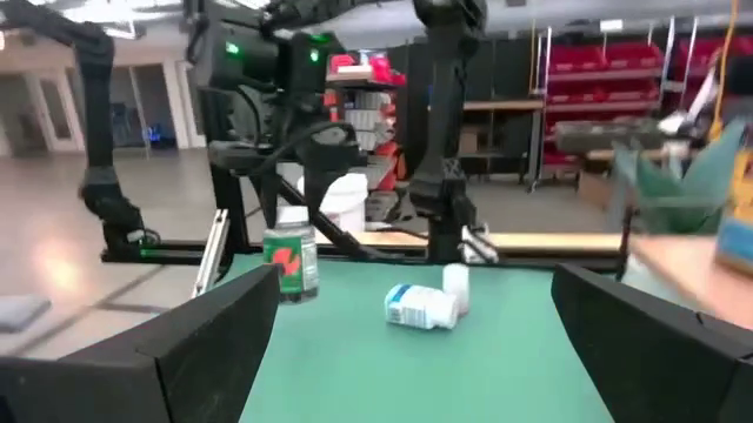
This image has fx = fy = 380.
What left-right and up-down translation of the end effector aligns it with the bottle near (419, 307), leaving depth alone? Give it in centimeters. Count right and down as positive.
[3.8, 20.9]
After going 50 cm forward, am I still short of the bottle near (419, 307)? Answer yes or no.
No
